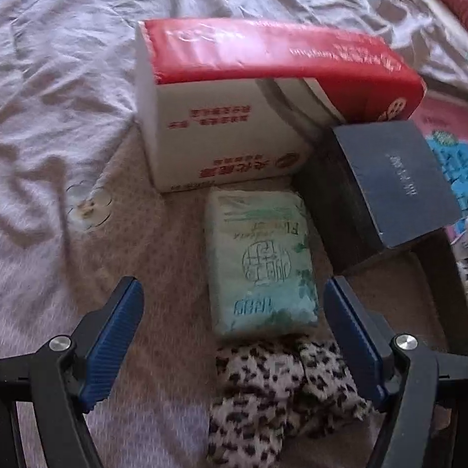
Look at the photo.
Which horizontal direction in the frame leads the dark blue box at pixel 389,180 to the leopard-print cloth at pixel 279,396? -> left
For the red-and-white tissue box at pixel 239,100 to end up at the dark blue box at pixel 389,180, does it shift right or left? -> right
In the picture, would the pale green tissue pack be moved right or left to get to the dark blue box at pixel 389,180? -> right
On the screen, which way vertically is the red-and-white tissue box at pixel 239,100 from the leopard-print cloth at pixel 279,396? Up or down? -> up
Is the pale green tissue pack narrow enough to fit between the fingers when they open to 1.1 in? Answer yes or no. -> no
